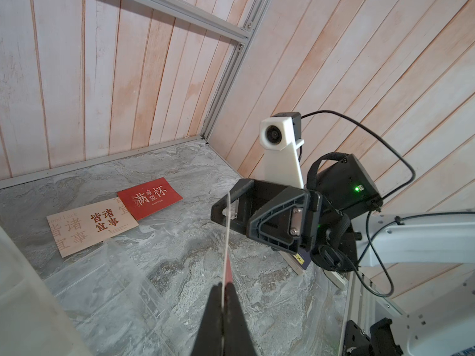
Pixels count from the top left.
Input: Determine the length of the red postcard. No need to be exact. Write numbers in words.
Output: thirteen centimetres
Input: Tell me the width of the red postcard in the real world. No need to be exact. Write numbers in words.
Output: eight centimetres
